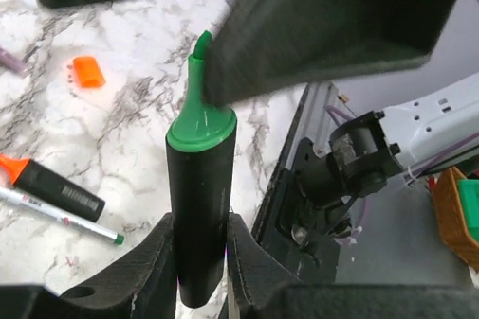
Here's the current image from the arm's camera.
Operator: Suppose the image is a map with north at the top. Is the orange cap at [87, 72] north of the orange-tipped marker at [46, 185]?
Robot: yes
Operator: Nudge the orange-tipped marker at [46, 185] a little rightward in the picture: are the green-tipped marker at [200, 180] and the orange-tipped marker at [46, 185] then closer together or further apart?
Robot: closer together
Operator: Moving straight at a fixed speed, which of the orange cap at [87, 72] or the green-tipped marker at [200, 180] would take the camera more seconds to touch?
Robot: the orange cap
Operator: Suppose the green-tipped marker at [200, 180] gets towed away from the orange cap at [87, 72]. Which side of the green-tipped marker at [200, 180] is at the front, right or left?
Robot: right
